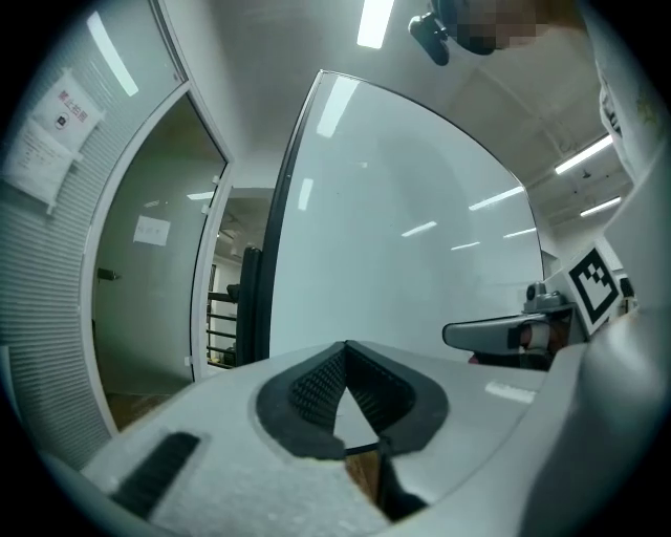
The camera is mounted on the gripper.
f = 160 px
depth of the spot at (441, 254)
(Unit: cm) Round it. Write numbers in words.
twenty-six centimetres
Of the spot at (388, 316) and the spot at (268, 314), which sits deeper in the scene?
the spot at (388, 316)
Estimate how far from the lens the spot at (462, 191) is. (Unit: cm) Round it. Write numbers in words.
thirty-one centimetres
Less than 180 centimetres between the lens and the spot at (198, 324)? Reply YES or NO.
YES
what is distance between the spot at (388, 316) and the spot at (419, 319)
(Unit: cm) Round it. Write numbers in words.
six centimetres
